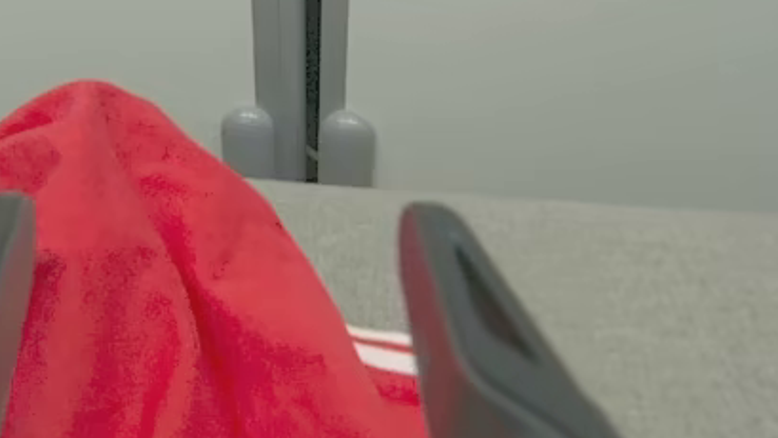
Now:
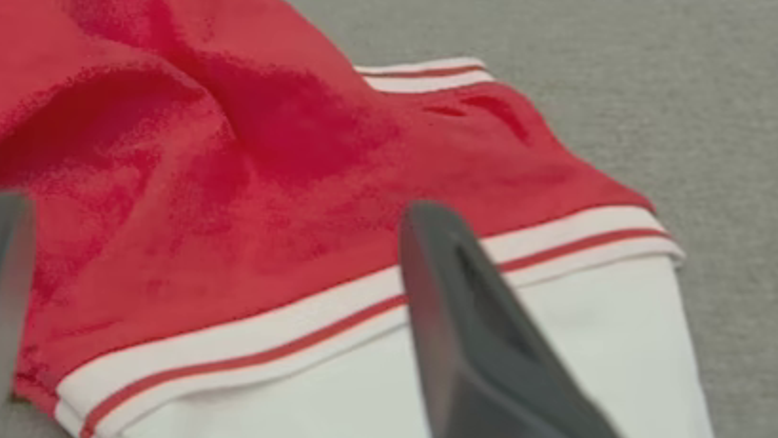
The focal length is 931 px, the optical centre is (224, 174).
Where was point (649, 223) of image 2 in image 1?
out of view
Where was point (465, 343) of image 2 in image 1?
on the gripper
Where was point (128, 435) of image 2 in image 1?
out of view
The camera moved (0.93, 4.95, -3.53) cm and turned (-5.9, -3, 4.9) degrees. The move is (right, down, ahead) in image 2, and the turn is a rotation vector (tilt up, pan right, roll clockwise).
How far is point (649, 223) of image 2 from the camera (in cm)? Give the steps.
In image 1: out of view, so can't triangulate
Depth ≈ 22.9 cm
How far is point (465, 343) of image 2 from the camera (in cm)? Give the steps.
In image 1: it moves with the camera, so can't triangulate
Depth ≈ 8.4 cm
